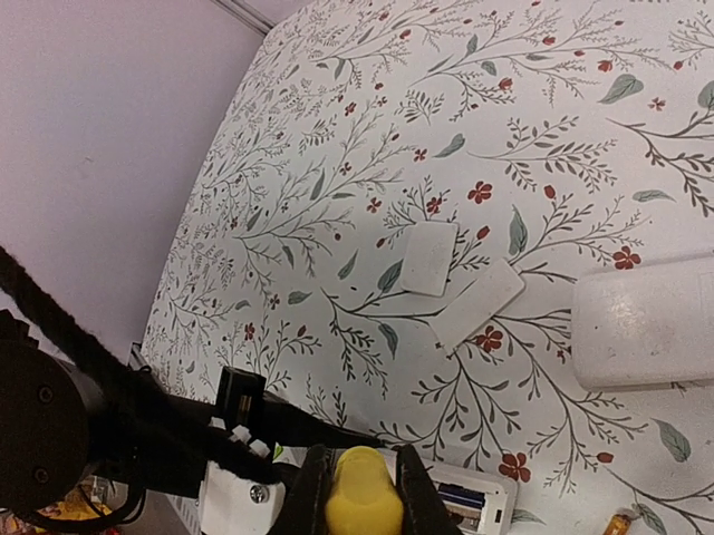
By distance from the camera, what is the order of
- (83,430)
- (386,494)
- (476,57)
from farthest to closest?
(476,57)
(83,430)
(386,494)

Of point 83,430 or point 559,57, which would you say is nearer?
point 83,430

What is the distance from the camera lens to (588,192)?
0.187 metres

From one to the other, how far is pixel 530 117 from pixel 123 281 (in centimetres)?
67.6

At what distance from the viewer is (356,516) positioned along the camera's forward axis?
63 millimetres

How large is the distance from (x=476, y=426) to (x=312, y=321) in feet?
0.530

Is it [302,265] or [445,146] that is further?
[302,265]

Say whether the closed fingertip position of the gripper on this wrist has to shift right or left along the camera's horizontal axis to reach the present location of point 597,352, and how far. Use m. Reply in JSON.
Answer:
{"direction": "right", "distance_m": 0.107}

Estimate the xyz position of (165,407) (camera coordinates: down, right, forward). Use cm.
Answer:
(2.8, -3.8, 6.5)

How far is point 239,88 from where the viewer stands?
2.208 ft

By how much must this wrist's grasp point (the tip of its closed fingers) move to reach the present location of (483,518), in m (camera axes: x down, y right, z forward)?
(0.075, 0.062, 0.063)

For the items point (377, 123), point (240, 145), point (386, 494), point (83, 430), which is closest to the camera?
point (386, 494)

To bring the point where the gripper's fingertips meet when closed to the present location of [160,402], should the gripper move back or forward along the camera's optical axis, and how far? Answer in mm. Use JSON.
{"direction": "back", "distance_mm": 29}

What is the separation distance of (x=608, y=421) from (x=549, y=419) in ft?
0.103

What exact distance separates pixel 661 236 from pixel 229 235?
0.447m

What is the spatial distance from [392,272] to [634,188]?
16.8 cm

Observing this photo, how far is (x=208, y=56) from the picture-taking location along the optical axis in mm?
669

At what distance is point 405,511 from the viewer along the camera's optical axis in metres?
0.063

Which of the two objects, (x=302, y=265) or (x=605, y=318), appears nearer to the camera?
(x=605, y=318)

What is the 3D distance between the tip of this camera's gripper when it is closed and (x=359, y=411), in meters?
0.162

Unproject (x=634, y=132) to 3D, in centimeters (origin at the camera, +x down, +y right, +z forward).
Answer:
(-7.9, 16.2, 17.4)

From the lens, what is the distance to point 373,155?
32.3 centimetres

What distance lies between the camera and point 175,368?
1.534ft

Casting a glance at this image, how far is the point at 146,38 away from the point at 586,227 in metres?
0.785

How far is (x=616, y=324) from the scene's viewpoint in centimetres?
14.4

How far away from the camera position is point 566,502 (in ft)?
0.472

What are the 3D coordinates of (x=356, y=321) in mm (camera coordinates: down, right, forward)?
(41, -1, 277)
